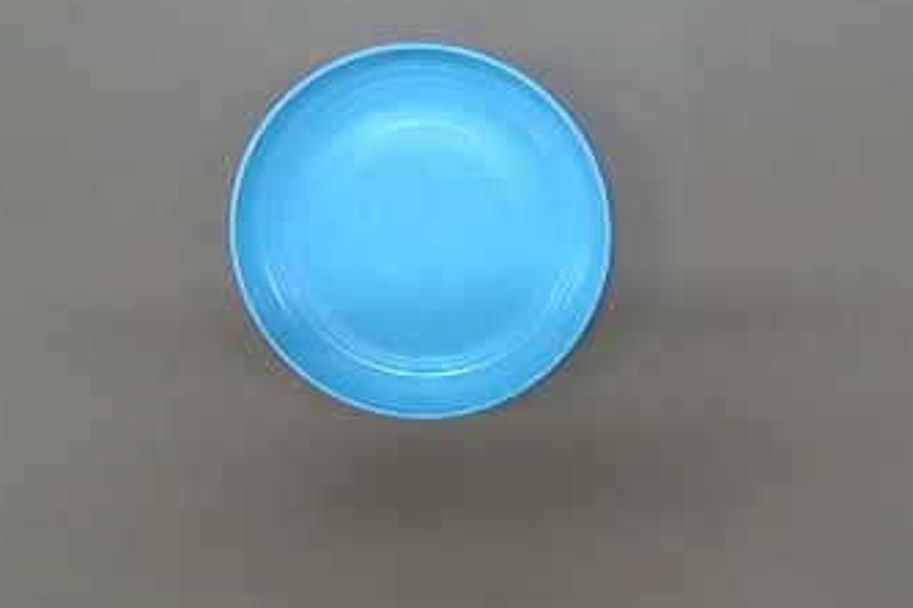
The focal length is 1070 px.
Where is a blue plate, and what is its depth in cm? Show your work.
Location: (420, 225)
Endpoints: (231, 231), (610, 231)
Size in the image = 610 - 231 = 379 px
Real size ~ 19.5 cm
Depth = focal length * real size / size in the image = 1070 * 19.5 / 379 = 55.1 cm
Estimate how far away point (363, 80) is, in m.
0.54
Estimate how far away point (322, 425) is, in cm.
59.5
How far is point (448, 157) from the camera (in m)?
0.55
